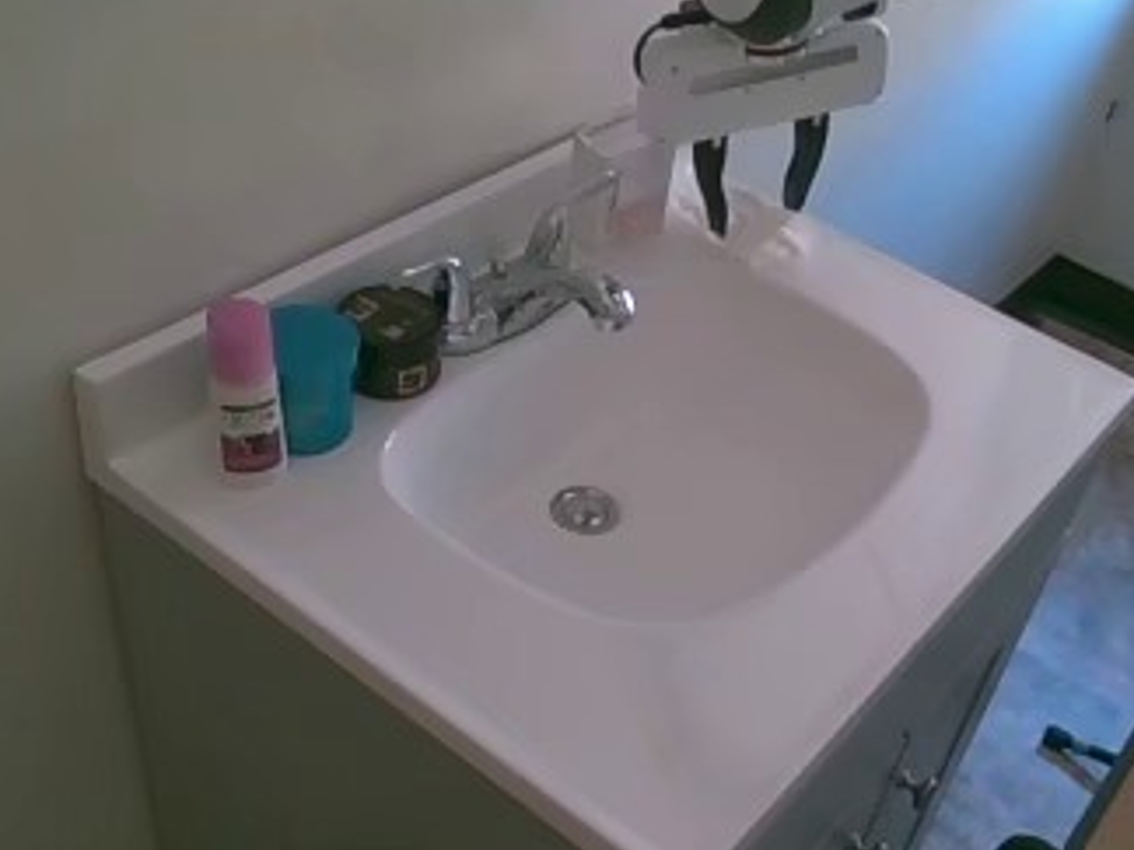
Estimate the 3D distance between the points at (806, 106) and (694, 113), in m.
0.095
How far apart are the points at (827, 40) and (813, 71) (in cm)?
3.1
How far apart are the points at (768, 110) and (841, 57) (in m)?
0.068
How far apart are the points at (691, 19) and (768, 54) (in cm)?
6.2
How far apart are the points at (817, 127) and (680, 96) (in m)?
0.133
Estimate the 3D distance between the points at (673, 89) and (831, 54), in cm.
13.1
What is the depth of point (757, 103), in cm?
104.5
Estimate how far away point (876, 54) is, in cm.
105.2
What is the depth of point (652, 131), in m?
1.028
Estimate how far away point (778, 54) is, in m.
1.008
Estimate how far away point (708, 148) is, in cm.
106.5
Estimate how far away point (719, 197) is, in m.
1.100
